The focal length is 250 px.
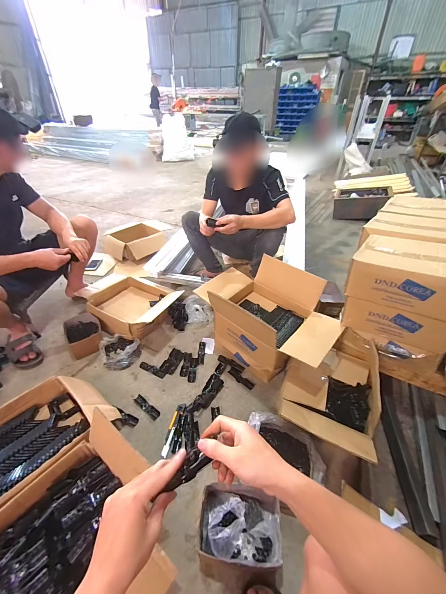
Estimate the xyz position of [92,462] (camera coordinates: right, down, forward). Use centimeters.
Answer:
(-37.2, 47.5, 72.0)

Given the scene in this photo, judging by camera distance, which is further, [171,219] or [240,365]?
[171,219]

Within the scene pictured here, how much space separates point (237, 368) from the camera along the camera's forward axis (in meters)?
1.105

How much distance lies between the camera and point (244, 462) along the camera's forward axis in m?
0.362

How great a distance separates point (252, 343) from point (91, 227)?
1.038 meters

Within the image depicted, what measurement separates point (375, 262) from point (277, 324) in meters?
0.399

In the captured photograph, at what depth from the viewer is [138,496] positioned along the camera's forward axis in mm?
327

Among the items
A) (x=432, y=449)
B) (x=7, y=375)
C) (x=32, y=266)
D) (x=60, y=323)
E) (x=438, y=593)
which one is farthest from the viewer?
(x=60, y=323)

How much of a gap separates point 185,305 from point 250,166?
0.781 metres

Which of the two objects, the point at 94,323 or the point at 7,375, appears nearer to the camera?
the point at 7,375

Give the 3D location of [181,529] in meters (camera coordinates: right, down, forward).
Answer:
(-0.110, 0.622, 0.672)

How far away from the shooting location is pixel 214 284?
43.69 inches

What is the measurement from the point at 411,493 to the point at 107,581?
84.9 centimetres

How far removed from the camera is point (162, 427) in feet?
3.018

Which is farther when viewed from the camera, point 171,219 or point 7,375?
point 171,219

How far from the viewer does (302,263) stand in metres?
1.483

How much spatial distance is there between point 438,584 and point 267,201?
50.81 inches

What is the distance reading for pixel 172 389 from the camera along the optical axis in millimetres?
1025

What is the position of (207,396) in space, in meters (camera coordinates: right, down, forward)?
(-0.062, 0.390, 0.983)

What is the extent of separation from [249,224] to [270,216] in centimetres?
9.9

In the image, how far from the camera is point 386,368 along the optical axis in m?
0.980

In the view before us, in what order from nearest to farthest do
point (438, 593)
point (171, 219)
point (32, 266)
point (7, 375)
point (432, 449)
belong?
point (438, 593) < point (432, 449) < point (32, 266) < point (7, 375) < point (171, 219)

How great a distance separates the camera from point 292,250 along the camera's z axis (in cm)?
155.6
